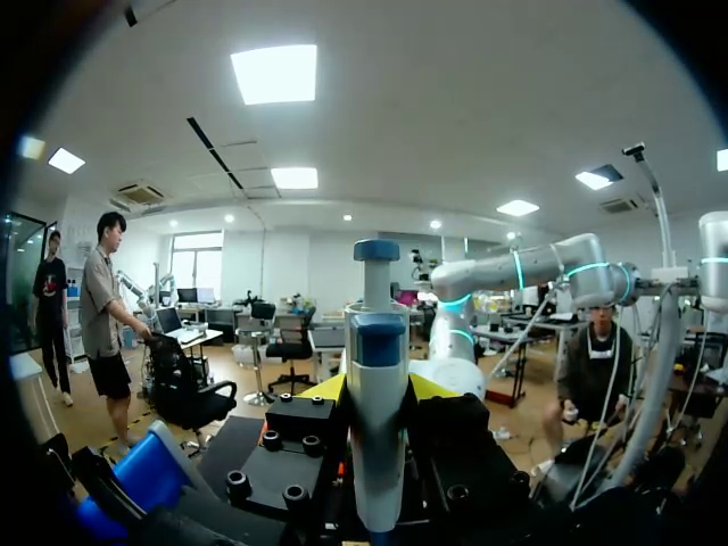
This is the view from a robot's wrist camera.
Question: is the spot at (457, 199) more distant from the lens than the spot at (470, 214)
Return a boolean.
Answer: false

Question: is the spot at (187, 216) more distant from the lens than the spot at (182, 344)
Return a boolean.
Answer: true

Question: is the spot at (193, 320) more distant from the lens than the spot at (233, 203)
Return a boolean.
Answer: true

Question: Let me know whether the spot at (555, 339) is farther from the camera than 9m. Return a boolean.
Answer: false

